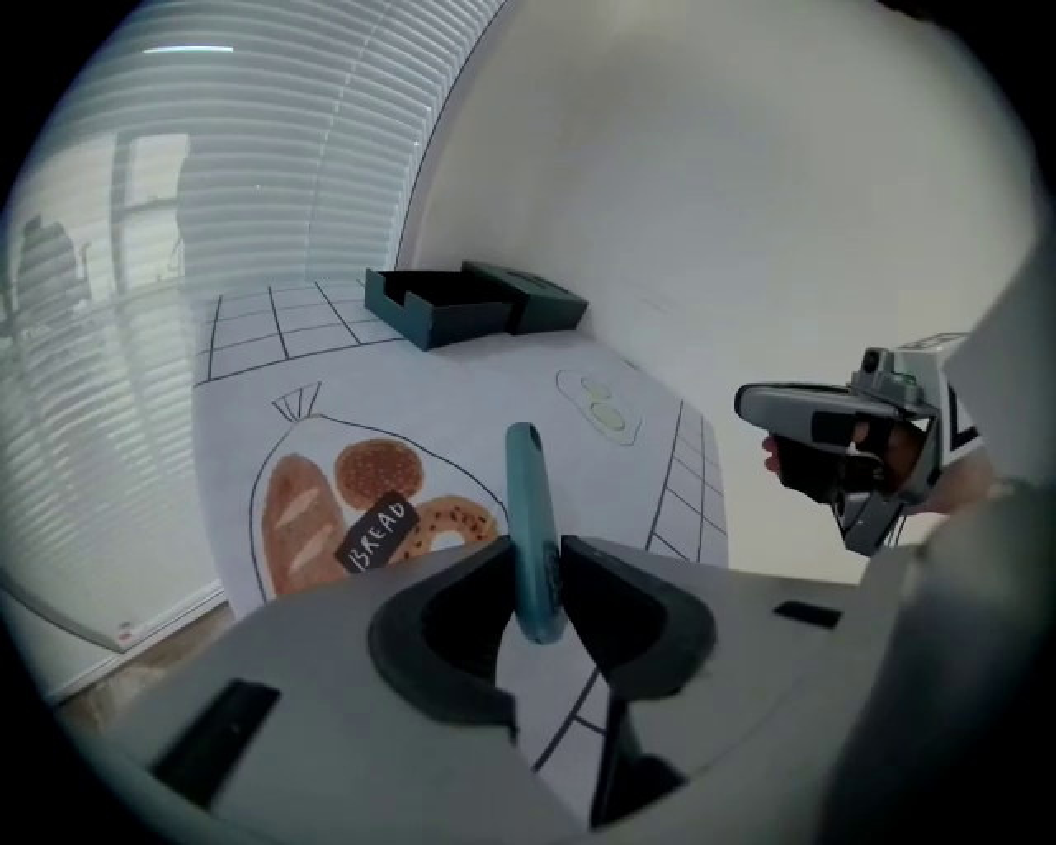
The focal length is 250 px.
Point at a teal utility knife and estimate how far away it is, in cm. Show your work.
Pixel: (528, 528)
Opposite edges: (510, 536), (556, 531)
Apparent span = sqrt((556 - 510)^2 + (536 - 531)^2) = 46 px
Actual span ≈ 2.0 cm
Depth = focal length * actual span / apparent span = 250 * 2.0 / 46 = 10.9 cm
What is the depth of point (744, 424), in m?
0.416
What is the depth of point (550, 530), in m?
0.102
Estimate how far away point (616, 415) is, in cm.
29.8
